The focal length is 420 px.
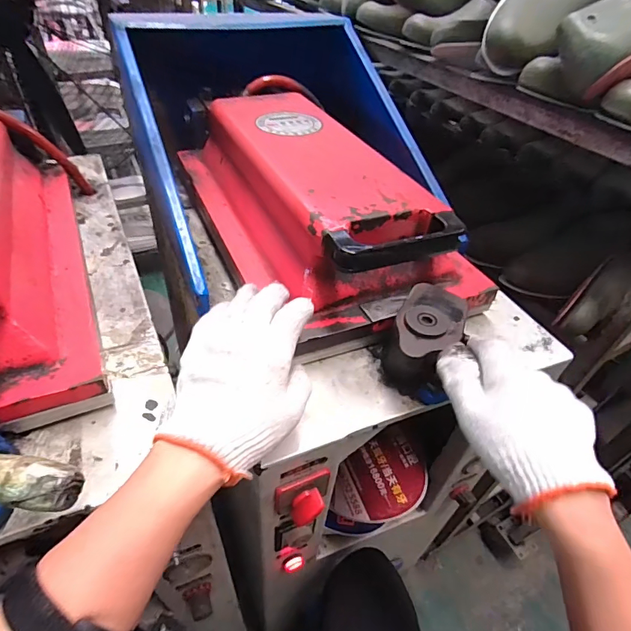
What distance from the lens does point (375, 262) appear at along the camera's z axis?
0.42m

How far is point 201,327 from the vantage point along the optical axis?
1.118ft

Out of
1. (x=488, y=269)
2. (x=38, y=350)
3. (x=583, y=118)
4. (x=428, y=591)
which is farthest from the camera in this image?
(x=428, y=591)

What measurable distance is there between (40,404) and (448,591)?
1103 mm

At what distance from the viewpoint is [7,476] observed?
0.27 metres

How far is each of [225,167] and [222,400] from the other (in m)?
0.47

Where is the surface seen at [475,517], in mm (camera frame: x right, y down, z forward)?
(412, 530, 1067)

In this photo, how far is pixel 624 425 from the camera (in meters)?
0.85

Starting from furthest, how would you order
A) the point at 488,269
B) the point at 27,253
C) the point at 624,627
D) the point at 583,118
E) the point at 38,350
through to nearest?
1. the point at 488,269
2. the point at 583,118
3. the point at 27,253
4. the point at 38,350
5. the point at 624,627

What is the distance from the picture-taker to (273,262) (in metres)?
0.51

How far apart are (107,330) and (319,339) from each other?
25.1cm

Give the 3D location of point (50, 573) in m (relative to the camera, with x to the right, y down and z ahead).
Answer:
(-0.144, 0.141, 0.212)

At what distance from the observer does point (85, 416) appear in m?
0.39

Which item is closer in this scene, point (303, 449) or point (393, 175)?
point (303, 449)

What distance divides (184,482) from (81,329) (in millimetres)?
248

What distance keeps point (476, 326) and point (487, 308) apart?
2.8cm

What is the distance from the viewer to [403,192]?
489 mm

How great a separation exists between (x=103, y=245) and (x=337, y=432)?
448 mm

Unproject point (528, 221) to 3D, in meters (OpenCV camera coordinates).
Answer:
(0.336, -0.144, 0.695)

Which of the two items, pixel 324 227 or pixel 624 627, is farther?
pixel 324 227

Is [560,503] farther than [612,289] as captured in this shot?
No

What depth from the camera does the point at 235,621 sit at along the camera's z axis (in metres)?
0.83

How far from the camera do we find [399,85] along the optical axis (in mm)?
1222
